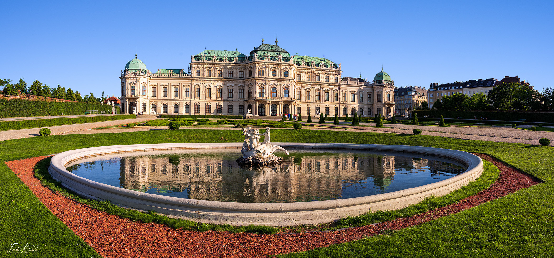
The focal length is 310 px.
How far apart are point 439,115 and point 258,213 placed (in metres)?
75.3

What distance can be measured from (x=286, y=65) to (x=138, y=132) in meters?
49.5

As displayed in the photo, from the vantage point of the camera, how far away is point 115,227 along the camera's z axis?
6906mm

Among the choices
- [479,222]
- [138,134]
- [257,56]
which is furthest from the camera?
[257,56]

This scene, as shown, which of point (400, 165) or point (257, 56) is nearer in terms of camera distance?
point (400, 165)

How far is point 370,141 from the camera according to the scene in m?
26.6

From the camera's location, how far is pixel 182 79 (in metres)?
71.9

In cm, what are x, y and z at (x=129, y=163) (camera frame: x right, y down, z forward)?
(-762, 177, 1595)

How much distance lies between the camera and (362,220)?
7203mm

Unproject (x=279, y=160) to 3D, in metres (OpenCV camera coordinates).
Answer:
(0.15, 1.69, 16.47)

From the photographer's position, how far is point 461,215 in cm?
722

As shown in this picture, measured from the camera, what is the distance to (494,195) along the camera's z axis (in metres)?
9.34

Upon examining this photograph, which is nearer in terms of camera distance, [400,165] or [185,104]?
[400,165]

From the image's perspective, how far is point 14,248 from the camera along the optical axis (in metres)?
5.56

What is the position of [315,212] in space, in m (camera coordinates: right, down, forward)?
(0.90, 1.95, 7.28)

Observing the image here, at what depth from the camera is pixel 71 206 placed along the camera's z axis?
8312 mm

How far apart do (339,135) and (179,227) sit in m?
23.7

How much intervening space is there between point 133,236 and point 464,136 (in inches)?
1154

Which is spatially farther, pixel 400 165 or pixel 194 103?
pixel 194 103

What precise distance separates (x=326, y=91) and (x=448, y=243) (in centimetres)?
7485

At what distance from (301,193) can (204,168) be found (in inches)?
248

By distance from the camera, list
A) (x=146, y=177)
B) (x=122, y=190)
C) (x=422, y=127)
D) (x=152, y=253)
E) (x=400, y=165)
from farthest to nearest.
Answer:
1. (x=422, y=127)
2. (x=400, y=165)
3. (x=146, y=177)
4. (x=122, y=190)
5. (x=152, y=253)

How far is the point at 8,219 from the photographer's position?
6.77 m
